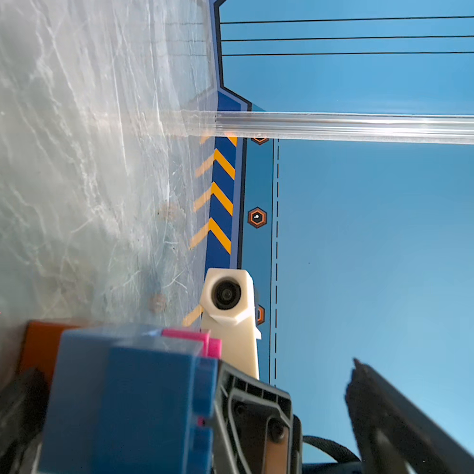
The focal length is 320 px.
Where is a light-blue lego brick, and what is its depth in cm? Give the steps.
Pixel: (153, 444)
Edge pixels: (101, 413), (205, 420)
Apparent span = √((205 − 101)² + (420 − 413)²) = 104 px
True span ≈ 2.4 cm
Distance from the camera = focal length × true span / apparent span = 320 × 2.4 / 104 = 7.4 cm
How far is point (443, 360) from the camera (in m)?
0.622
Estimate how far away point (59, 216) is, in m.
0.121
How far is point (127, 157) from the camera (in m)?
0.187
